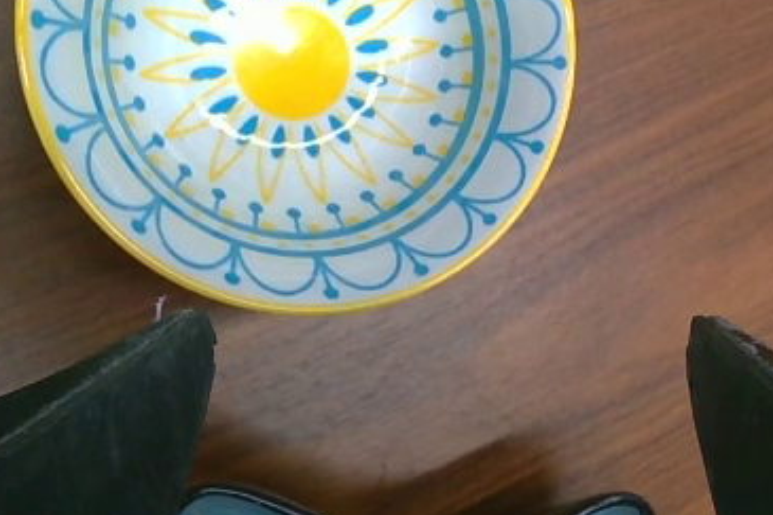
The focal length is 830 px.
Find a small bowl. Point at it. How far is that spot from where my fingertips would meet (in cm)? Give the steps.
Where the fingertips would meet: pixel (448, 332), depth ≈ 14.8 cm
Small bowl: pixel (295, 20), depth ≈ 21.9 cm
Forward = object depth - fingertip depth = 21.9 - 14.8 = 7.1 cm
Right of the fingertips ≈ -4.5 cm
Down from the fingertips ≈ -7.1 cm
Straight-line distance = √(forward² + right² + down²) = √(7.1² + (-4.5)² + (-7.1)²) = 11.0 cm
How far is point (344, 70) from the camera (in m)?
0.226
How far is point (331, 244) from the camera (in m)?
0.203
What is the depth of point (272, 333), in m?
0.234
